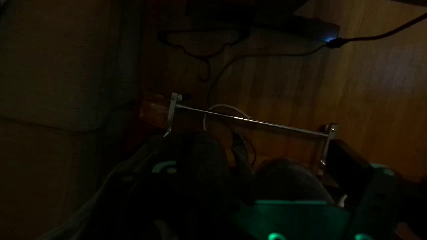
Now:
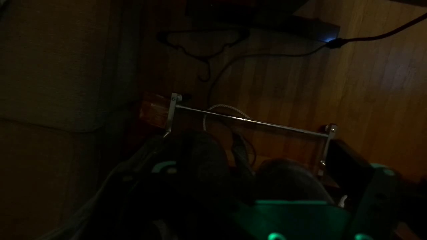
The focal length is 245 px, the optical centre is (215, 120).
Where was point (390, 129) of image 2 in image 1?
[390, 129]
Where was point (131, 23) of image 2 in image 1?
[131, 23]
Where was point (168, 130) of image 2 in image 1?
[169, 130]
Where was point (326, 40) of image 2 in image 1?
[326, 39]
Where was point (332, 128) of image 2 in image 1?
[332, 128]
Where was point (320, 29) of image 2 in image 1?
[320, 28]
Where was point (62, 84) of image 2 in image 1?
[63, 83]
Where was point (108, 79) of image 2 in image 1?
[108, 78]
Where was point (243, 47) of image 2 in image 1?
[243, 47]
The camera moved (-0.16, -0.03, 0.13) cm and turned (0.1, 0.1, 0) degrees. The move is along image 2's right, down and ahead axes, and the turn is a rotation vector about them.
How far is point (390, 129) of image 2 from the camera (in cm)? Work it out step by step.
In image 1: (390, 129)
Lens distortion: small
With the camera's turn undone = (390, 129) rotated by (-0.1, -0.1, 0) degrees = (389, 129)
Parallax in x = 389 - 390 = -1 px, too small to triangulate
Estimated depth ~ 122.2 cm
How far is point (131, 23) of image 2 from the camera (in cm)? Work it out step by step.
In image 1: (131, 23)
Lens distortion: small
With the camera's turn undone = (131, 23) rotated by (-0.1, -0.1, 0) degrees = (131, 23)
Parallax in x = 131 - 131 = 0 px, too small to triangulate
Estimated depth ~ 101.3 cm
